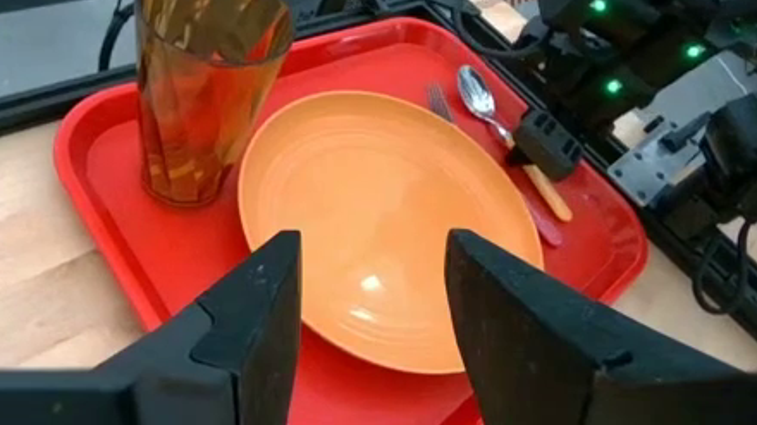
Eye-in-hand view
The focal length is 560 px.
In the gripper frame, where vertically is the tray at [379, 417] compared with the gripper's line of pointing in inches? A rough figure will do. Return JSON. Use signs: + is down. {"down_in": 9}
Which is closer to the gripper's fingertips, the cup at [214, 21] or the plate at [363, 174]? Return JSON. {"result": "cup"}
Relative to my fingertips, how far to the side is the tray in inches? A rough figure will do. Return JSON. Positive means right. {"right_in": 1}
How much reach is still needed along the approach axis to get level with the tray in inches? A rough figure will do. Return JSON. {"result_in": 7}
